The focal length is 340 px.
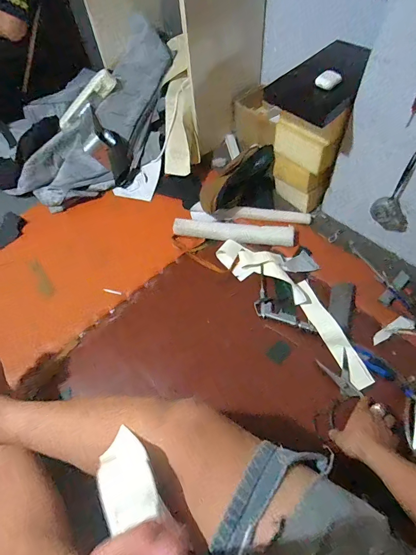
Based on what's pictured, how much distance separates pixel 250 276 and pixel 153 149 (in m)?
0.575

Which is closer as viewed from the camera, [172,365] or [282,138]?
[172,365]

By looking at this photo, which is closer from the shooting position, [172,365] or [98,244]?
[172,365]

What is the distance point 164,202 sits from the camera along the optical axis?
106.3cm

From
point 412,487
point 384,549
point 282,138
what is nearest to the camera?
point 384,549

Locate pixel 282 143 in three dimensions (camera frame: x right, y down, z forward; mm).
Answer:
(195, -350, 882)

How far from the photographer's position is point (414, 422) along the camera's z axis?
0.674m

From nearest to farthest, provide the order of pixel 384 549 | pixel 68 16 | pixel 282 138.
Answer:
1. pixel 384 549
2. pixel 282 138
3. pixel 68 16

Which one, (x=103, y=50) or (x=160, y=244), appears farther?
(x=103, y=50)

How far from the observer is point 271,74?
1.067 metres

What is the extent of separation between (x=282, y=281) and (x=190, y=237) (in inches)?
11.62

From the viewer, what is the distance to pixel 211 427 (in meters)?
0.457

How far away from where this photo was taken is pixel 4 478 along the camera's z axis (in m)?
0.530

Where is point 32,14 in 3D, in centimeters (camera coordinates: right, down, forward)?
(-59.2, -88.7, 113.6)

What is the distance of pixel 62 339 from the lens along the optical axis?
84.3cm

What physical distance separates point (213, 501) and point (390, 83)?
2.568 ft

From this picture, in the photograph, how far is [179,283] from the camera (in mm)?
903

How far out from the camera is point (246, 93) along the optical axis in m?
1.131

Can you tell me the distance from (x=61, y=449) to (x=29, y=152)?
1.021 metres

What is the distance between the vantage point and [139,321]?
845 millimetres

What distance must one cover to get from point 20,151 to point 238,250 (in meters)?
0.856

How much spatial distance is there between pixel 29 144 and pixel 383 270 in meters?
1.188

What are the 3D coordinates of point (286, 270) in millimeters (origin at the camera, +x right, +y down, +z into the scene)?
(206, -20, 887)
